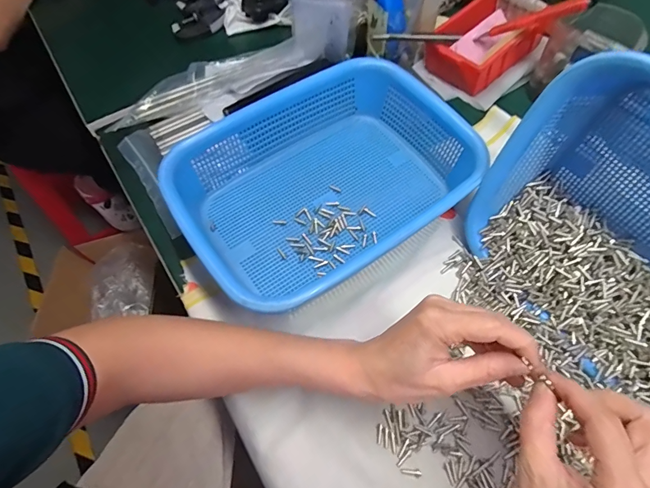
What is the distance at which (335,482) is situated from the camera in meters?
0.295

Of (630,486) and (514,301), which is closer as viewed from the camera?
(630,486)

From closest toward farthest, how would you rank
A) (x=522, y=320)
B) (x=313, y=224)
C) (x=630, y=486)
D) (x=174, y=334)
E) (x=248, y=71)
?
(x=630, y=486), (x=174, y=334), (x=522, y=320), (x=313, y=224), (x=248, y=71)

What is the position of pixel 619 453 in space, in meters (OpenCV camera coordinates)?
(0.147, 0.104, 0.196)

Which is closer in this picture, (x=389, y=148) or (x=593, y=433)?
(x=593, y=433)

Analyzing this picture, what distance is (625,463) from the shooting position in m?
0.193

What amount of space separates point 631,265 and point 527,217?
0.291 feet

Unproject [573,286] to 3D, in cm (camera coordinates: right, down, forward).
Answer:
(21.7, 3.7, 34.3)

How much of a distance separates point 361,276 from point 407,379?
15.4cm

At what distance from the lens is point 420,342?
0.807 feet

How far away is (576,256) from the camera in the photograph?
348 mm

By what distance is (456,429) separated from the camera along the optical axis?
31.3 centimetres

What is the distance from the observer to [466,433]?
31.1cm

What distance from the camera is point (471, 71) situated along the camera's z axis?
50.7cm

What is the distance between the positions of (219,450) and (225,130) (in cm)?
43.3

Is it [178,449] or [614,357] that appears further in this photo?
[178,449]

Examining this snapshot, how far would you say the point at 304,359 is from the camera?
0.279 meters

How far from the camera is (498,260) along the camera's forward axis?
37.4cm

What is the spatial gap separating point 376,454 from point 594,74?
0.322m

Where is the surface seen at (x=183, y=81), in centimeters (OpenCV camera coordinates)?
(-19.1, -21.9, 53.2)

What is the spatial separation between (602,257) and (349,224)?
229 mm

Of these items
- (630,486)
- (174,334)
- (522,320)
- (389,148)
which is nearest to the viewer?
(630,486)

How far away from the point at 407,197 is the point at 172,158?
246 mm
